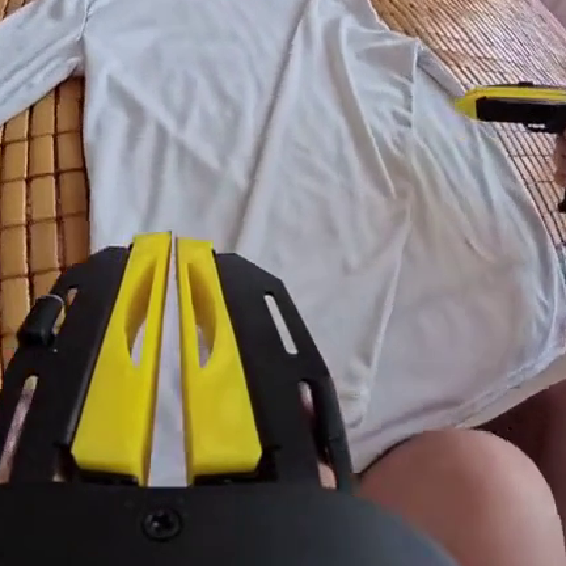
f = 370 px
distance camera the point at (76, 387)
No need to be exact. about 7 centimeters
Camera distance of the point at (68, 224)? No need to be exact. about 25 centimeters
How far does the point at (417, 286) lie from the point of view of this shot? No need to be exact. about 33 centimeters
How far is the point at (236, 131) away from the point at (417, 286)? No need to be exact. about 22 centimeters
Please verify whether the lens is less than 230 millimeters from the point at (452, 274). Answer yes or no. no
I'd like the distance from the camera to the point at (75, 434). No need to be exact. about 6 centimeters
